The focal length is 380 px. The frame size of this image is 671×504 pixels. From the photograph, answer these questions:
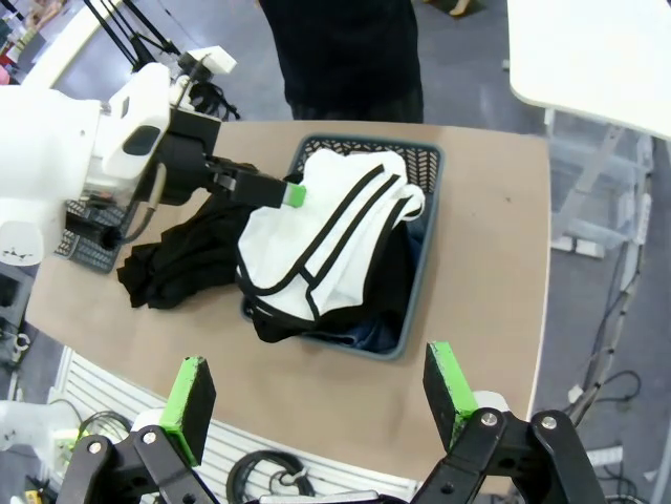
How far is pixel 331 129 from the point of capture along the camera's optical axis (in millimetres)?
725

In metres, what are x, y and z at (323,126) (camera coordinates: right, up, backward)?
(-0.023, 0.271, -0.734)

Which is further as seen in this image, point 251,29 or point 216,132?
point 251,29

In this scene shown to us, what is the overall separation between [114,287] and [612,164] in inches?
72.80

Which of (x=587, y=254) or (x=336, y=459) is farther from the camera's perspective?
(x=587, y=254)

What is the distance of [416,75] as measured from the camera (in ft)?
2.729

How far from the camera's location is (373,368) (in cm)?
55.1

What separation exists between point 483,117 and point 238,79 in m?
1.498

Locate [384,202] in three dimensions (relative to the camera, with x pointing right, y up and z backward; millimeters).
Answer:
(52, 63, -399)

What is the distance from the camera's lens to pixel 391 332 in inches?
21.69

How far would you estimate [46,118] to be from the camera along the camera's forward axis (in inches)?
8.02

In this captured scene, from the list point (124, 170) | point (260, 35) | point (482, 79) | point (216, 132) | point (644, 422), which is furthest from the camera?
point (260, 35)

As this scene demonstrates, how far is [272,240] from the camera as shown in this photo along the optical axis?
0.421 meters

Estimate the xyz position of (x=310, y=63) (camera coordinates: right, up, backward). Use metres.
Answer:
(-0.053, 0.431, -0.754)

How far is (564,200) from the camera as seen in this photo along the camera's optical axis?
1377 mm

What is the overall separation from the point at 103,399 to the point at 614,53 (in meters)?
1.548

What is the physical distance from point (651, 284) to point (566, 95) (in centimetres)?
110.6

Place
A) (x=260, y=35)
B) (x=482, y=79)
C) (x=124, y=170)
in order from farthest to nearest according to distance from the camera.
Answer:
1. (x=260, y=35)
2. (x=482, y=79)
3. (x=124, y=170)

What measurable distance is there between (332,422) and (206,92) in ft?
7.421

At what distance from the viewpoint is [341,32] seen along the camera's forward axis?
655 millimetres

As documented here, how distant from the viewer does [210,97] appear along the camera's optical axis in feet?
7.074

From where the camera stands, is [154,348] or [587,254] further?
[587,254]

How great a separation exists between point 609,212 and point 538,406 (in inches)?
34.66
